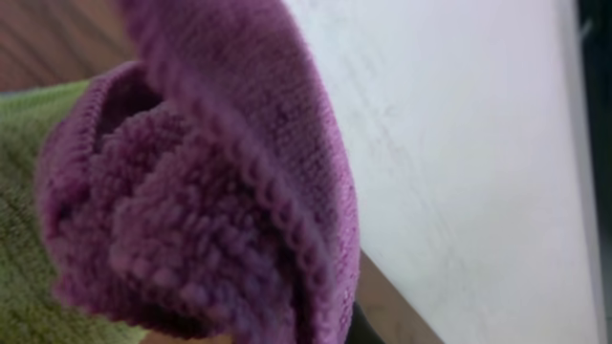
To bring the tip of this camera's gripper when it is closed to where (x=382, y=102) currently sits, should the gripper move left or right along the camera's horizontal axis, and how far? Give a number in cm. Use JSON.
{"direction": "right", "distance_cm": 9.6}

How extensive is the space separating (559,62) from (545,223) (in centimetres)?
28.8

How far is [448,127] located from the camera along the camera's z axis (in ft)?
1.34

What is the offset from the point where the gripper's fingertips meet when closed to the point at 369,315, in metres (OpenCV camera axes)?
(0.113, 0.228, 0.471)

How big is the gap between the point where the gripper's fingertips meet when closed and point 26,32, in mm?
277

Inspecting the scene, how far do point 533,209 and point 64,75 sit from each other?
611 mm

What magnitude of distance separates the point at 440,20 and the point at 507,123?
0.537ft

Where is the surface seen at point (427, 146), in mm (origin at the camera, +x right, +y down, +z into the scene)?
(168, -37, 437)

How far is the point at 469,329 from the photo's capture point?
82.6 cm

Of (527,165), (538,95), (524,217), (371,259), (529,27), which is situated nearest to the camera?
(529,27)

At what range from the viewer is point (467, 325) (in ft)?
2.67

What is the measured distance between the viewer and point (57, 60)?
9.31 inches

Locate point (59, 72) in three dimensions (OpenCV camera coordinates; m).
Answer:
(-0.191, -0.077, 0.235)

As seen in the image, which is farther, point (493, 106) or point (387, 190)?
point (387, 190)

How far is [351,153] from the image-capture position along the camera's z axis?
473mm

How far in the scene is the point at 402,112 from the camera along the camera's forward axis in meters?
0.41

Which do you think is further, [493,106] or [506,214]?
[506,214]

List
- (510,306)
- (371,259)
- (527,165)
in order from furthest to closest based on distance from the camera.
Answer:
(510,306) → (371,259) → (527,165)

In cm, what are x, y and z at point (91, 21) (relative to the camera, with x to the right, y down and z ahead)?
(-18.9, -13.2, 26.8)

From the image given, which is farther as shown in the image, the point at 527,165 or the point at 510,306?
the point at 510,306

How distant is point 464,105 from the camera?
15.07 inches

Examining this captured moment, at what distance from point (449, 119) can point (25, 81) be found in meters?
0.42

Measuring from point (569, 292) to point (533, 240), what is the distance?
0.22 m

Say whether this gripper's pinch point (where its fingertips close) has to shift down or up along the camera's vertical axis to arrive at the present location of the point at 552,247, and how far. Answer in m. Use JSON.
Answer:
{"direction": "down", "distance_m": 0.099}

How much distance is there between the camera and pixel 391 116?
412 mm

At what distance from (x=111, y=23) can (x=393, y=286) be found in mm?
693

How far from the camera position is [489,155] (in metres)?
0.43
